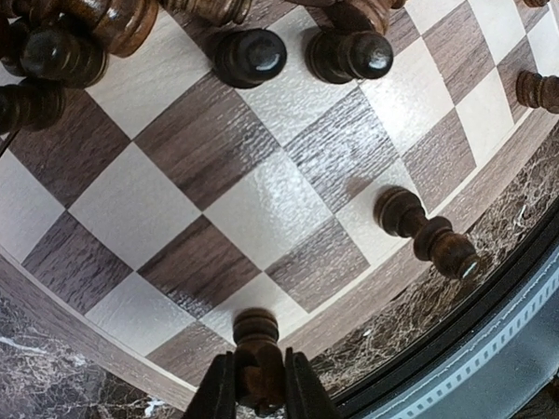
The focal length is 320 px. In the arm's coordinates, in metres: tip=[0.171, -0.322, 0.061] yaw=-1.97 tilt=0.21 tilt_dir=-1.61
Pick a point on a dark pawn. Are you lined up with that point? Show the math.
Dark pawn: at (32, 104)
Spot straight below the gripper: (253, 340)
Gap right in the picture ≈ -0.051 m
Gap up in the picture ≈ 0.083 m
Picture right, in the arm's axes = (cos(yaw), sin(yaw)) = (cos(-1.97), sin(-1.97)) = (-0.389, -0.921)
Picture up, in the arm's axes = (-sin(yaw), cos(yaw)) = (0.921, -0.389)
Move = gap right × picture right + gap up × picture up = -0.051 × (-0.389, -0.921) + 0.083 × (0.921, -0.389) = (0.096, 0.015) m
Target = tip + move = (0.171, -0.322) + (0.096, 0.015) = (0.267, -0.307) m
Length of the move = √(0.096² + 0.015²) = 0.097 m
Lined up (within 0.02 m)? 0.097 ≥ 0.02, so no
